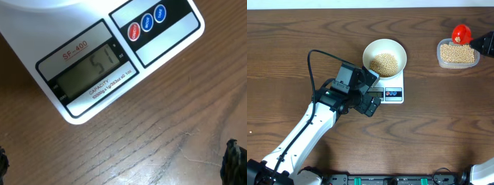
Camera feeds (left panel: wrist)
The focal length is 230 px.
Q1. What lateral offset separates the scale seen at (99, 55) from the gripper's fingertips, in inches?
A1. Left: 0.5 inches.

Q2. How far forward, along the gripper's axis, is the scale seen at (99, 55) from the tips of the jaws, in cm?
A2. 11.1 centimeters.

